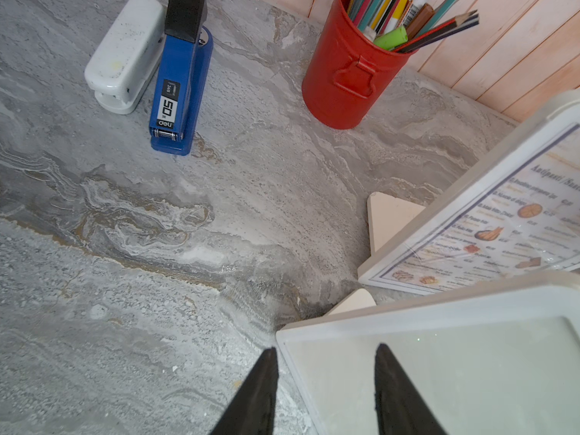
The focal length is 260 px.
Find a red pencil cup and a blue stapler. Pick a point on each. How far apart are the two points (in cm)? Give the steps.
Red pencil cup: at (351, 71), depth ≈ 24.8 cm
Blue stapler: at (188, 46), depth ≈ 22.9 cm
Gap in the image plane ≈ 14.7 cm
Depth gap = 24.8 - 22.9 = 1.9 cm
Total distance = sqrt(gap in the image plane^2 + depth gap^2) = sqrt(14.7^2 + 1.9^2) = 14.8 cm
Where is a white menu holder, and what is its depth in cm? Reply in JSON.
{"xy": [520, 355], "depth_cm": 9.4}
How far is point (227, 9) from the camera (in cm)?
31.5
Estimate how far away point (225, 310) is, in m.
0.23
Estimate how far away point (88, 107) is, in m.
0.23
